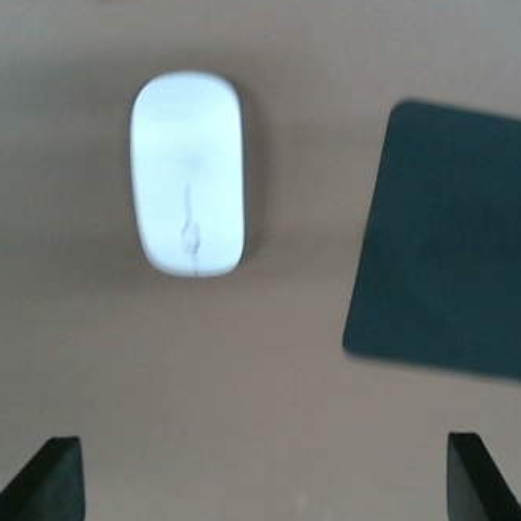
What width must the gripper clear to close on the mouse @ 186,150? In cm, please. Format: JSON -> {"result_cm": 6.0}
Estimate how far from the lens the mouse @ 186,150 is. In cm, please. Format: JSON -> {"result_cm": 32.7}
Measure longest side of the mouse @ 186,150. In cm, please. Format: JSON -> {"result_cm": 11.6}
